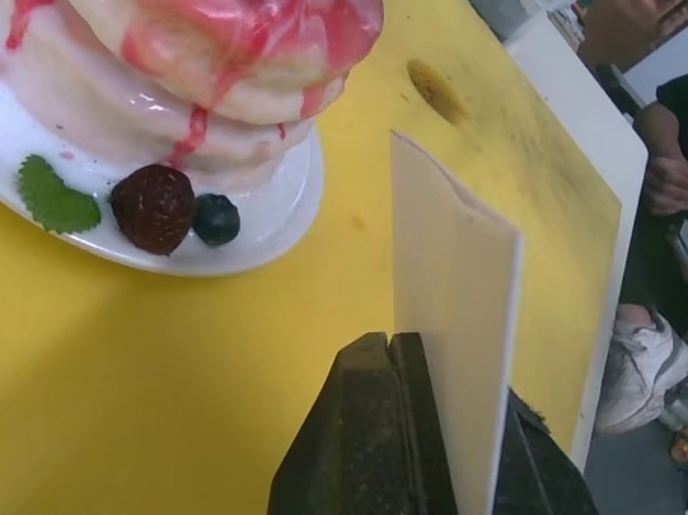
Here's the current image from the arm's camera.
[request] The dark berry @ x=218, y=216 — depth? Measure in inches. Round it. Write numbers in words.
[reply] Five inches
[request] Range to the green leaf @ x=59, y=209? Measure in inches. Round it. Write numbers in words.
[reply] Five inches
